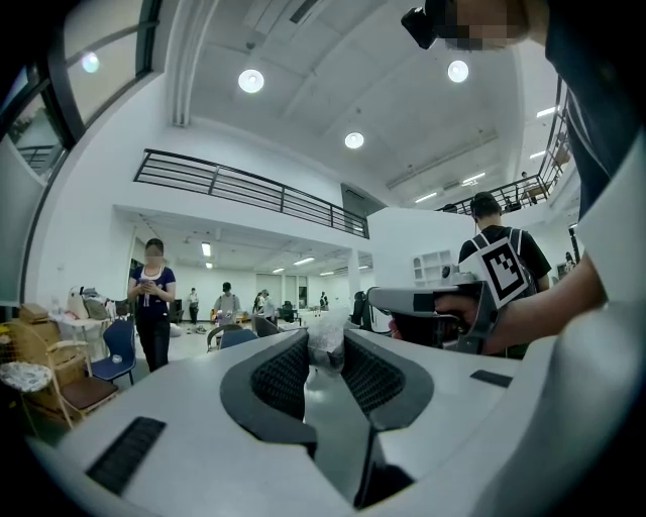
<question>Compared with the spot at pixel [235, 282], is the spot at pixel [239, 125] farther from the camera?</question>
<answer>No</answer>
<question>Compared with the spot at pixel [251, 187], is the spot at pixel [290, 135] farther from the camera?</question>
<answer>Yes</answer>
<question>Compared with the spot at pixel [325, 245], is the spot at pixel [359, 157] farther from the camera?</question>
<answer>Yes</answer>
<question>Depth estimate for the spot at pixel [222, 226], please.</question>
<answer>2.83 metres</answer>
